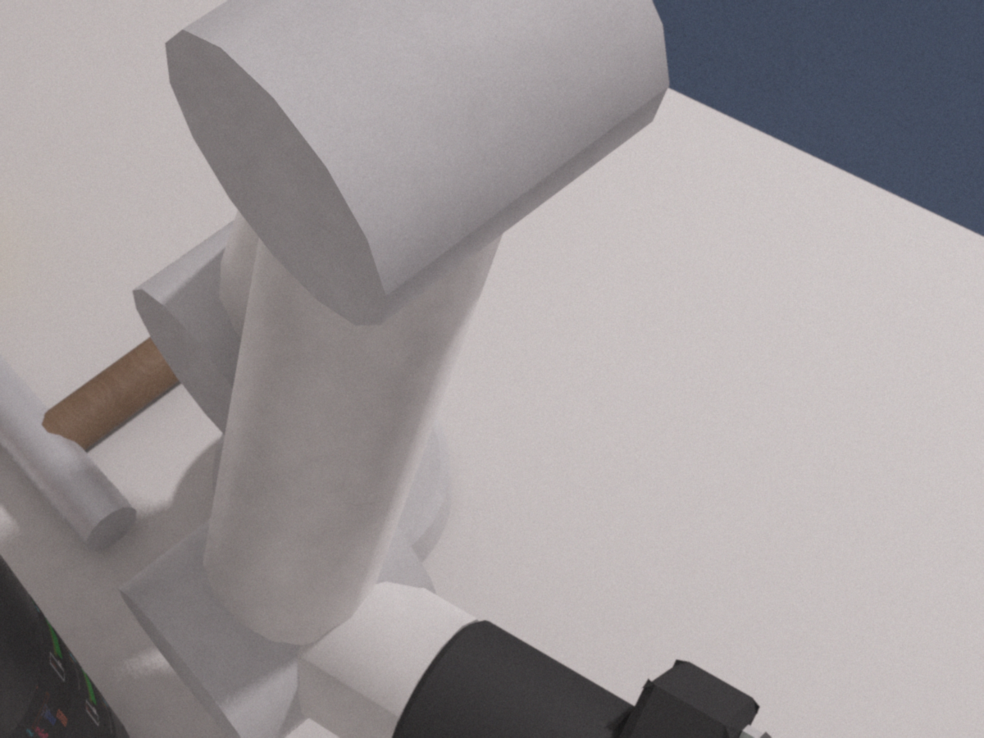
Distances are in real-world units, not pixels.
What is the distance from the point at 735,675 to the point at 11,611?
1.061ft

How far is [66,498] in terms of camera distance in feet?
2.372

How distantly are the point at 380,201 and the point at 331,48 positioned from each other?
0.033 metres

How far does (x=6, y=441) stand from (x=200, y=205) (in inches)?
6.41

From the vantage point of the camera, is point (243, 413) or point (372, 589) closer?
point (243, 413)

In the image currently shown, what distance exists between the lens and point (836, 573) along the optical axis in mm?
726

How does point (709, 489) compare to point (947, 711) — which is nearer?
point (947, 711)

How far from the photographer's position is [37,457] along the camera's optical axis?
73.2 cm

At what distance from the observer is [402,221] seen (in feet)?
1.137

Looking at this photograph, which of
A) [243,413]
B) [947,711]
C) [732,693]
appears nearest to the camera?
[243,413]

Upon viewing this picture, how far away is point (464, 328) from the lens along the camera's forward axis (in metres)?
0.442

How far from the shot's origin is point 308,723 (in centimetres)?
69.6

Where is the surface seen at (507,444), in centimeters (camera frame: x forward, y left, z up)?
(76.0, -0.7, -3.5)

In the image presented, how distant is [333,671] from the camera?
0.562 m

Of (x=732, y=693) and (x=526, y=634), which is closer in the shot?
(x=732, y=693)

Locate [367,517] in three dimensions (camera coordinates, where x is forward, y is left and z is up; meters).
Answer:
(0.501, 0.038, -0.046)

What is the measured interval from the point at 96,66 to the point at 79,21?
34 millimetres

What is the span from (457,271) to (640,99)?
6.3cm

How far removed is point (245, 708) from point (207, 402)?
0.384 ft

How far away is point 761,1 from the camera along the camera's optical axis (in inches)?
76.78

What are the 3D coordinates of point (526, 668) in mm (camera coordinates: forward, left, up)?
(556, -12, -103)

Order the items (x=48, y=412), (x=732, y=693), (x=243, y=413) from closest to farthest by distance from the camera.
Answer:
(x=243, y=413) → (x=732, y=693) → (x=48, y=412)

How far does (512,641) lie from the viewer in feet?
1.869
